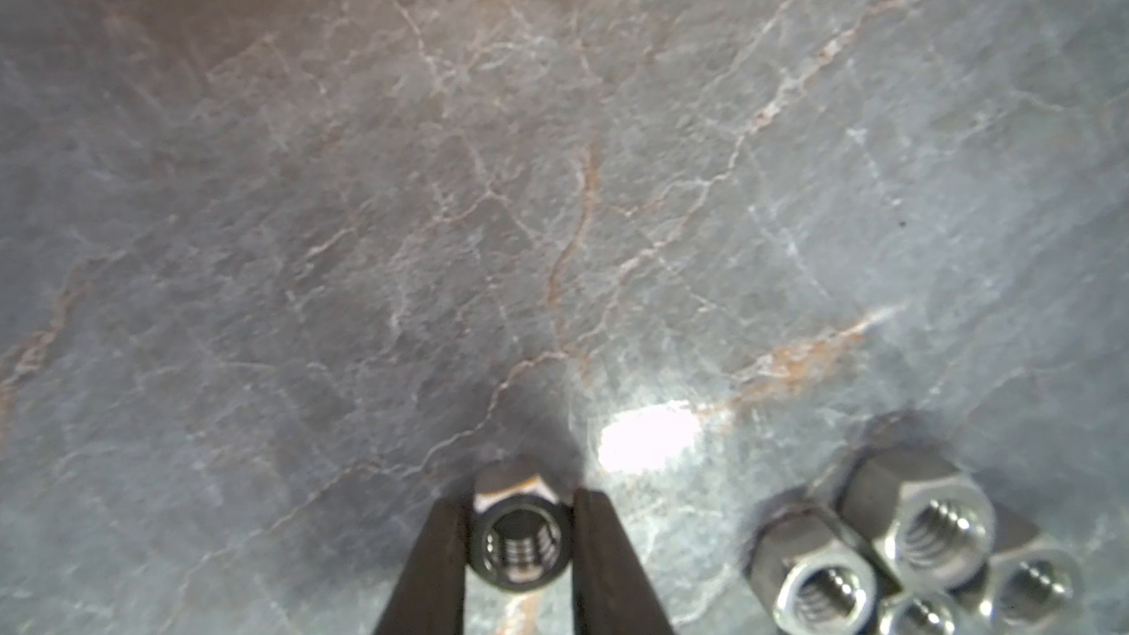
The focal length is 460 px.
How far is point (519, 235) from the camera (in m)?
0.092
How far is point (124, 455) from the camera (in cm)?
9.1
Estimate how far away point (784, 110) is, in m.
0.093
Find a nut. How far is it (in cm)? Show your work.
Pixel: (917, 507)
Edge pixels: (877, 555), (968, 476)
Size in pixels = √((968 − 877)² + (555 − 476)²) = 121 px
Physical size ≈ 2.4 cm
Depth = focal length × physical size / size in pixels = 460 × 2.4 / 121 = 9.1 cm
